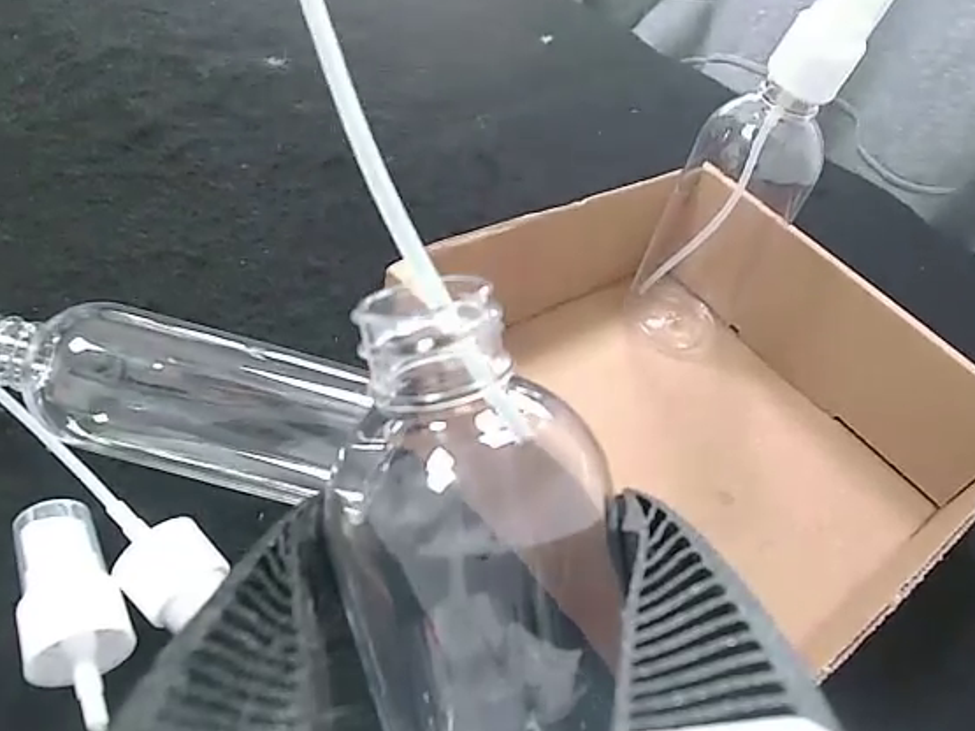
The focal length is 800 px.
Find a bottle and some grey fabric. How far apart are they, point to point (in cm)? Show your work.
Bottle: at (148, 389), depth ≈ 21.5 cm
Grey fabric: at (956, 113), depth ≈ 55.8 cm
Offset in the image plane ≈ 45.1 cm
Depth offset = 55.8 - 21.5 = 34.3 cm
Straight-line distance = √(offset in the image plane² + depth offset²) = √(45.1² + 34.3²) = 56.7 cm
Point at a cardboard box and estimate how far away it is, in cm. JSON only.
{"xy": [830, 445], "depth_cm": 30.3}
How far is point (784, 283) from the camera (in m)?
0.304
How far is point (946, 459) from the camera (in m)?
0.284
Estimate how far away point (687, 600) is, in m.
0.105
